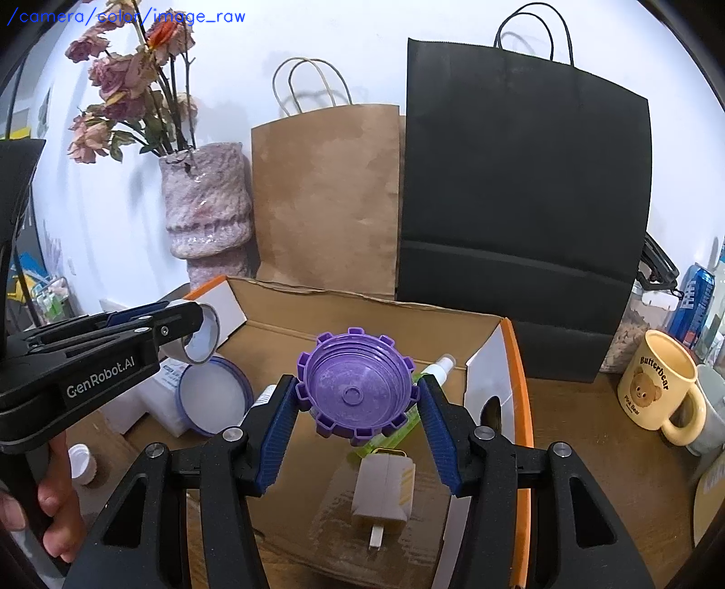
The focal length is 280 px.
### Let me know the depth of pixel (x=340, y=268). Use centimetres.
31.3 cm.

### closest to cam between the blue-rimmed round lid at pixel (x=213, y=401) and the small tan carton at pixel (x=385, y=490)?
The small tan carton.

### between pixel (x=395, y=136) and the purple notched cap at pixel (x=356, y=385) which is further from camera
Pixel (x=395, y=136).

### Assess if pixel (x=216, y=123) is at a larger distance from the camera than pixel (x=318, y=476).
Yes.

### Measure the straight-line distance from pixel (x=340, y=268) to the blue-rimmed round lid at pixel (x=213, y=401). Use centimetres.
19.5 cm.

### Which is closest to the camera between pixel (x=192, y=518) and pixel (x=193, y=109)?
Pixel (x=192, y=518).

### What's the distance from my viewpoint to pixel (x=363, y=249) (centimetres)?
29.7 cm.

